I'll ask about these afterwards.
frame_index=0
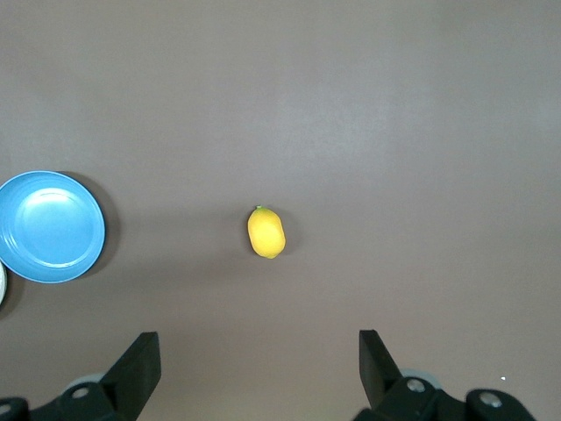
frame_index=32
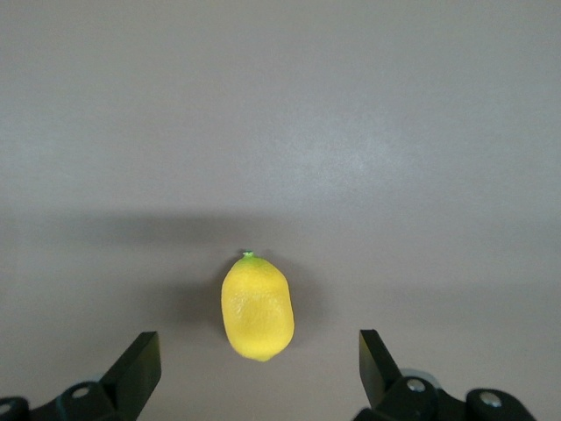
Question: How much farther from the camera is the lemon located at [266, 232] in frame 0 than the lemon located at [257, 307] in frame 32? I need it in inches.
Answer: 12.0

